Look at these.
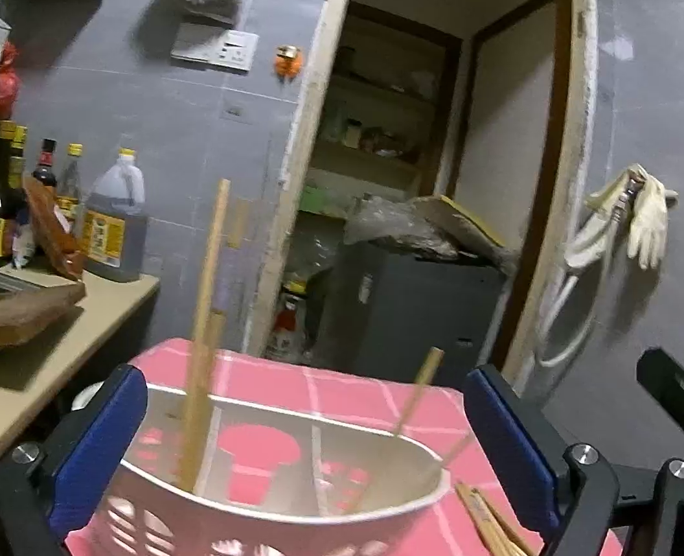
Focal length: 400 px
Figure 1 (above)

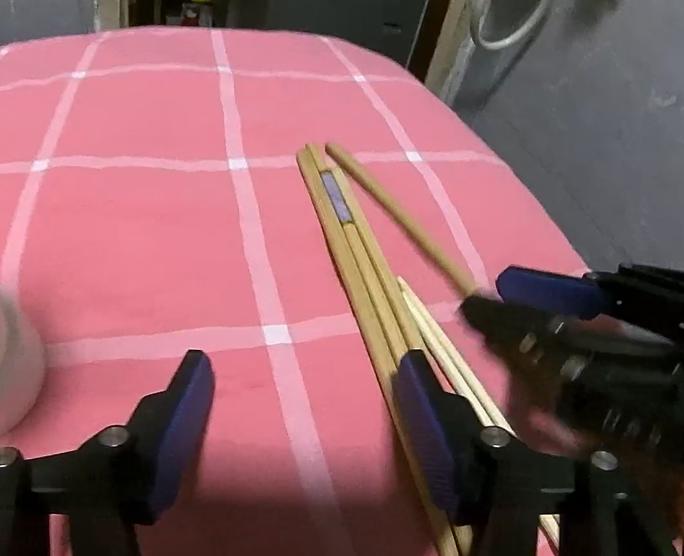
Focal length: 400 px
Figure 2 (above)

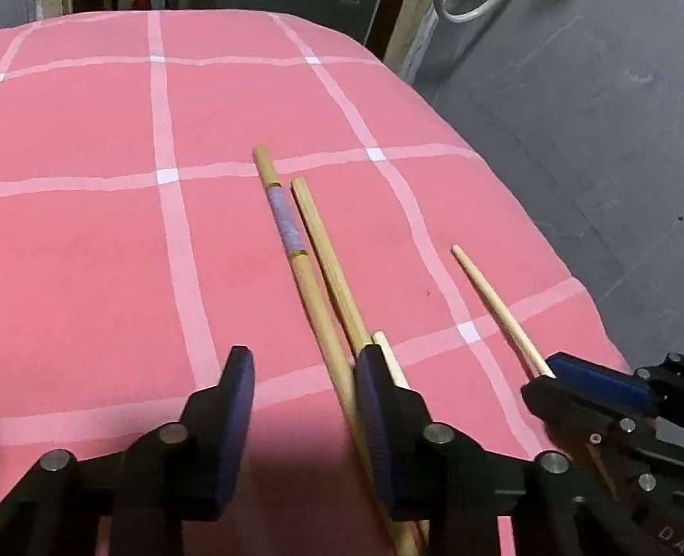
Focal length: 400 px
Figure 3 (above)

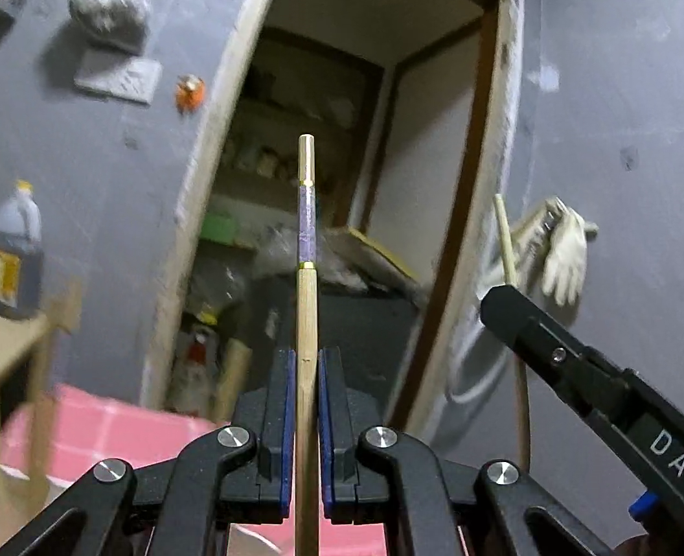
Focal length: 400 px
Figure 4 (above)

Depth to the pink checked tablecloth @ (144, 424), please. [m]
0.42 m
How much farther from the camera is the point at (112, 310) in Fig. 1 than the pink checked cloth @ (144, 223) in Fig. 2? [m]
0.39 m
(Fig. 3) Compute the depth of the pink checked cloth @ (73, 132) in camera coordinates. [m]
0.15 m
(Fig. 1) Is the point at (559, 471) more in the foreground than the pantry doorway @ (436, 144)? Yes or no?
yes
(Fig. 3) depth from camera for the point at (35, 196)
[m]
0.13 m
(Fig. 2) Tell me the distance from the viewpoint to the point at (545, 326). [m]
0.14 m
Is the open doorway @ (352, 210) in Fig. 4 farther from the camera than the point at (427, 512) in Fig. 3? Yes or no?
yes
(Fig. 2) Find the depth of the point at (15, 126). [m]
0.16 m
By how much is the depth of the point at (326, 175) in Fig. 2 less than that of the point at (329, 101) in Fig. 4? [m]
1.89 m
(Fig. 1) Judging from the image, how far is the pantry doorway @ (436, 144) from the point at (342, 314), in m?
1.15 m
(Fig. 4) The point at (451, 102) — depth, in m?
1.50 m
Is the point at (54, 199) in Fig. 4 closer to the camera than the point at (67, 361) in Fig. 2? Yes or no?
no
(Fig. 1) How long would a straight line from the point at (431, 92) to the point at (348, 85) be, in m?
0.47 m
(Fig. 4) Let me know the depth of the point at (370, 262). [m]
1.38 m
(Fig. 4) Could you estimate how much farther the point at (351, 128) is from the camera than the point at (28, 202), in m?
1.60 m
